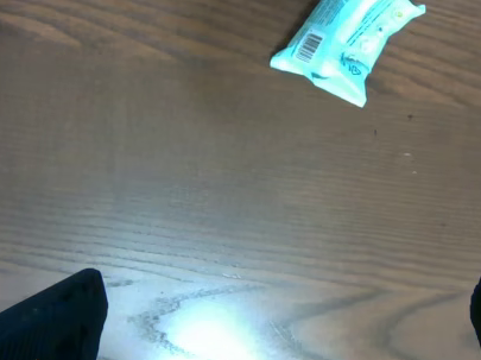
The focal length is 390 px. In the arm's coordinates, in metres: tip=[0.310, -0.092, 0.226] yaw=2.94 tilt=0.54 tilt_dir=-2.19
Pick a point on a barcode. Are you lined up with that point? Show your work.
Barcode: pixel (314, 39)
Where the gripper would land: (219, 203)
Error right in the image ≈ 0.069 m
Error up in the image ≈ 0.132 m
Image right, in the arm's axes = (cos(yaw), sin(yaw)) = (cos(2.94), sin(2.94)) = (-0.980, 0.200)
Image up, in the arm's axes = (-sin(yaw), cos(yaw)) = (-0.200, -0.980)
Move = error right * image right + error up * image up = 0.069 * (-0.980, 0.200) + 0.132 * (-0.200, -0.980) = (-0.094, -0.116) m
New position = tip + move = (0.310, -0.092) + (-0.094, -0.116) = (0.216, -0.208) m
Distance to move = sqrt((-0.094)^2 + (-0.116)^2) = 0.149 m
Lined up (within 0.02 m)? 0.149 >= 0.02, so no
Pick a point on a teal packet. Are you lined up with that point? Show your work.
Teal packet: pixel (364, 11)
Where the gripper would land: (219, 203)
Error right in the image ≈ 0.112 m
Error up in the image ≈ 0.161 m
Image right, in the arm's axes = (cos(yaw), sin(yaw)) = (cos(2.94), sin(2.94)) = (-0.980, 0.200)
Image up, in the arm's axes = (-sin(yaw), cos(yaw)) = (-0.200, -0.980)
Move = error right * image right + error up * image up = 0.112 * (-0.980, 0.200) + 0.161 * (-0.200, -0.980) = (-0.142, -0.135) m
New position = tip + move = (0.310, -0.092) + (-0.142, -0.135) = (0.168, -0.227) m
Distance to move = sqrt((-0.142)^2 + (-0.135)^2) = 0.196 m
Lined up (within 0.02 m)? 0.196 >= 0.02, so no
